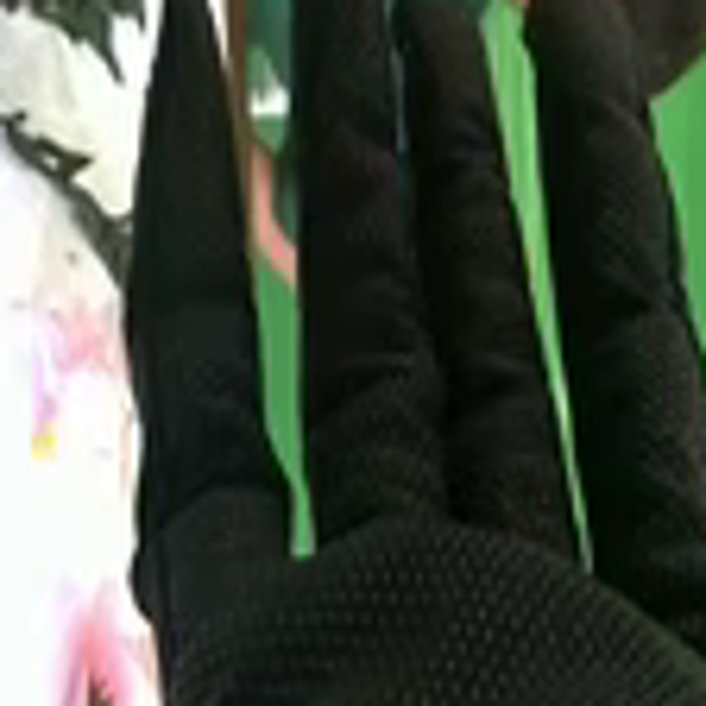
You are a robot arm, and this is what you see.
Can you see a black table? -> no
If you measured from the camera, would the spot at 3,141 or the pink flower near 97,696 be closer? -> Between the spot at 3,141 and the pink flower near 97,696, the one more in the foreground is the spot at 3,141.
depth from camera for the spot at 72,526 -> The depth of the spot at 72,526 is 0.280 m.
